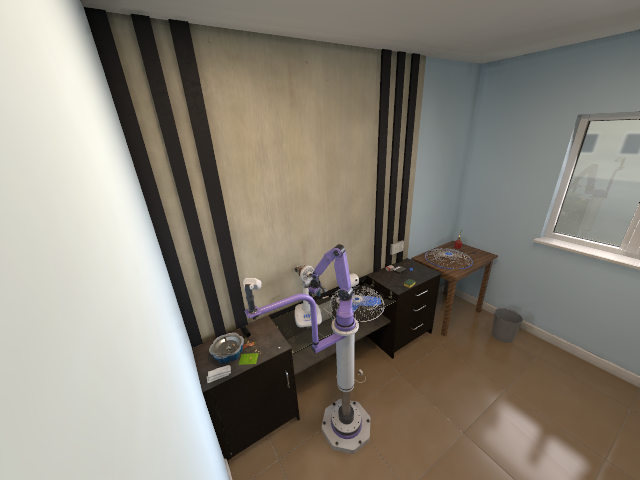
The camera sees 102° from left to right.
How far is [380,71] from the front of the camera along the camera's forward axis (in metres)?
1.939

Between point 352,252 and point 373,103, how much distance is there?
122.2cm

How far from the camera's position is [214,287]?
174.4 centimetres

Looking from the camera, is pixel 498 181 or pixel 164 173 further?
pixel 498 181

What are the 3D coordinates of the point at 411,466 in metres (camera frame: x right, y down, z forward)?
(0.609, 1.508, 1.737)

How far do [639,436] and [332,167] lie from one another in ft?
9.495

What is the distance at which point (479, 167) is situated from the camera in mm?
2795

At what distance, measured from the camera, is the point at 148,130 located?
51.89 inches

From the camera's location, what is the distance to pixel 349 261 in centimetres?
238.5

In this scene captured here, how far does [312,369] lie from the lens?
2.474 m

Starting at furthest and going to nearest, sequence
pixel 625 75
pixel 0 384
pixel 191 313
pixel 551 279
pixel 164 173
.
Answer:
pixel 551 279 → pixel 625 75 → pixel 191 313 → pixel 164 173 → pixel 0 384

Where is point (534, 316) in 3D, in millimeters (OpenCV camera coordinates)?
(2223, 793, 2703)

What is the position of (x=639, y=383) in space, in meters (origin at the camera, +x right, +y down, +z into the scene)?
(2.633, 1.183, 2.149)

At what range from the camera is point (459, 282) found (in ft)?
10.968

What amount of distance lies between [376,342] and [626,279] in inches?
82.46

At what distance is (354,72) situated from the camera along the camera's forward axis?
6.000 feet

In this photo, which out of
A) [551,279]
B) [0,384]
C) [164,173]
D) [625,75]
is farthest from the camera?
[551,279]

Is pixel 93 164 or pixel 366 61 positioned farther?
pixel 366 61

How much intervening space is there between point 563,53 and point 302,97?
214.1cm

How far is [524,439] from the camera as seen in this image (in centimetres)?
185.1

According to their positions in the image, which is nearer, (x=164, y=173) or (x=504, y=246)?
(x=164, y=173)

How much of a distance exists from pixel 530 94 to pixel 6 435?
324.1cm

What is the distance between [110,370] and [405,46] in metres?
2.330
